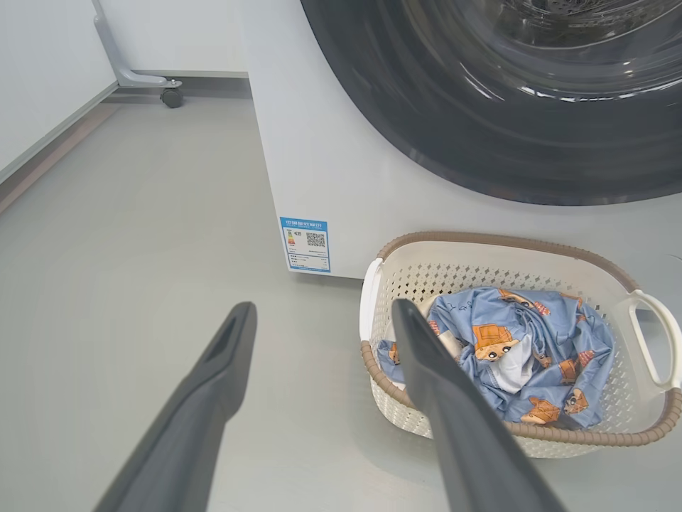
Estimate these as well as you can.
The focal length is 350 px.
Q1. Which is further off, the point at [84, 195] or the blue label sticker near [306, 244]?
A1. The point at [84, 195] is further away.

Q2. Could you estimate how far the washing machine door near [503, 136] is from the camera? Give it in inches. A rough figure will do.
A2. Maybe 11in.

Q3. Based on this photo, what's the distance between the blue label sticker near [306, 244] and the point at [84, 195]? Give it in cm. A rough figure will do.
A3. Roughly 56cm.

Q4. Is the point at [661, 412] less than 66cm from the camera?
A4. Yes

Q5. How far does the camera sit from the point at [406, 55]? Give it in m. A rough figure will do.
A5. 0.25m or so.

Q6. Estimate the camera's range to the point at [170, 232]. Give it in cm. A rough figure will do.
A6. Roughly 63cm from the viewpoint.

